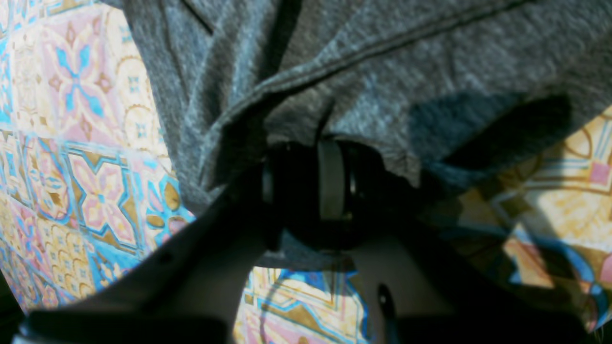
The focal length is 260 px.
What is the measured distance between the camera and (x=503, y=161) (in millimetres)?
88

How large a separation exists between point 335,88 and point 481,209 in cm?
7.6

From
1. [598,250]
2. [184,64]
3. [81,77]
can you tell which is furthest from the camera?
[81,77]

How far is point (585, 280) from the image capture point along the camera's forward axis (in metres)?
0.10

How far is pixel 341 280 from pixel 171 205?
12.4 centimetres

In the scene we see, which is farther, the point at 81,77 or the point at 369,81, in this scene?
the point at 81,77

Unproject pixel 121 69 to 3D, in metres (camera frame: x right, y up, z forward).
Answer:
(-0.127, 0.070, 0.173)

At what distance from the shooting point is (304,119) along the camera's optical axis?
105 millimetres

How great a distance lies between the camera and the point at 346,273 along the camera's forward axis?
13.8cm

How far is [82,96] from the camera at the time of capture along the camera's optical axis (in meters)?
0.20

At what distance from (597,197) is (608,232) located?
0.01 meters

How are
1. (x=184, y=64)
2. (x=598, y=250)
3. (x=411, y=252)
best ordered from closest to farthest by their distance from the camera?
(x=411, y=252) < (x=598, y=250) < (x=184, y=64)

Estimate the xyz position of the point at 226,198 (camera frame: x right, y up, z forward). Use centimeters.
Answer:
(-2.7, -0.8, 8.2)

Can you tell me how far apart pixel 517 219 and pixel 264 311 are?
6.05 inches

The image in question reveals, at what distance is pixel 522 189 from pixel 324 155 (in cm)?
7.6

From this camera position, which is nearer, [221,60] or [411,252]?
[411,252]

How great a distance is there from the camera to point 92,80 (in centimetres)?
18.9

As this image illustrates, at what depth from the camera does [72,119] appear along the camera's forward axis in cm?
21.3

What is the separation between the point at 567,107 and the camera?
7.9 cm

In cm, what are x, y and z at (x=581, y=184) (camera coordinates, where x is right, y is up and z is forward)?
(9.4, -0.4, 8.9)

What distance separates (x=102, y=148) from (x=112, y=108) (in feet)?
0.13

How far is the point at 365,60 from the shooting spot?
93 millimetres

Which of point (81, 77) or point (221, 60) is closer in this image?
point (221, 60)
